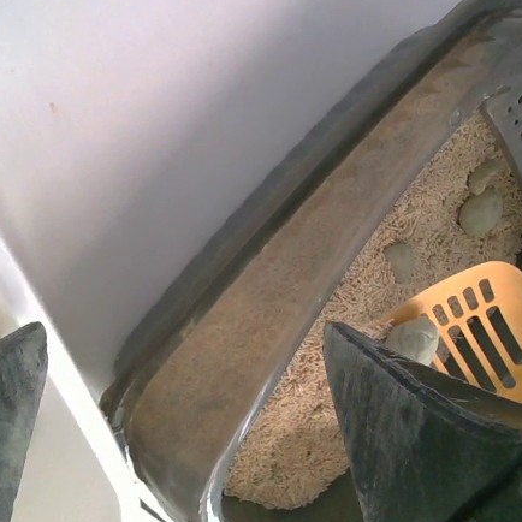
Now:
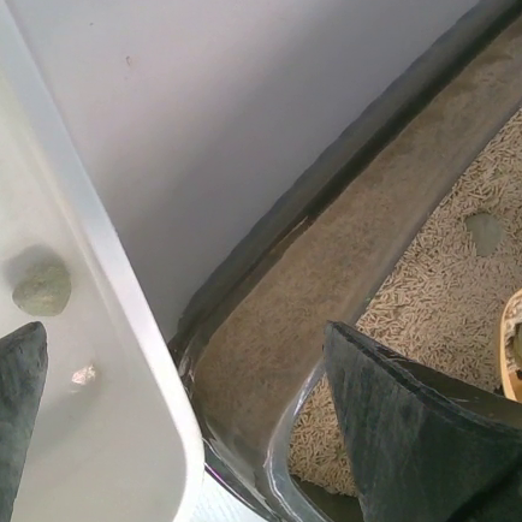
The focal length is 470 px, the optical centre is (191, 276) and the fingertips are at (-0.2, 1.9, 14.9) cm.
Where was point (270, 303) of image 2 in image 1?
[208, 341]
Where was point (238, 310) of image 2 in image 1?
[176, 353]
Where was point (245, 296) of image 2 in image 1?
[185, 338]
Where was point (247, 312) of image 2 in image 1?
[184, 352]
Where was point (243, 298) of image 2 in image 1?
[182, 341]
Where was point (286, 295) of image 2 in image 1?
[225, 330]
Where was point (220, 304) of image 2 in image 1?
[157, 349]
